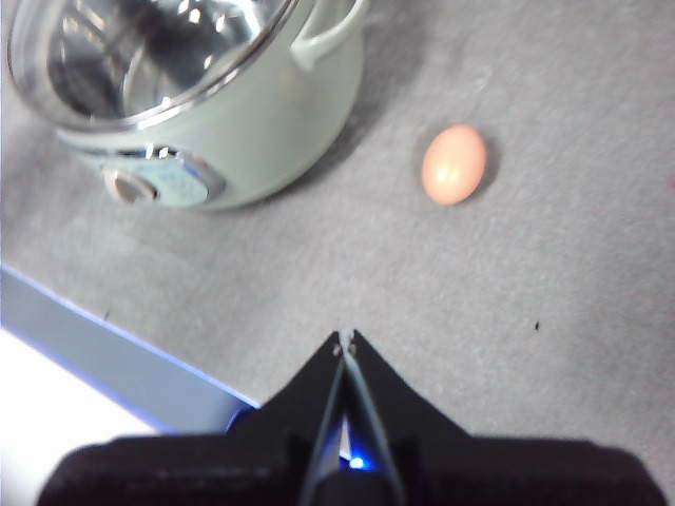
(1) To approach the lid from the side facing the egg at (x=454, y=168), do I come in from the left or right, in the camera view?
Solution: right
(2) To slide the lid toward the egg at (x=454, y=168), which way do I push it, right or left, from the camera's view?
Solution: right
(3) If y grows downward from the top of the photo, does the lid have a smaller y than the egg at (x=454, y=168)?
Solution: yes
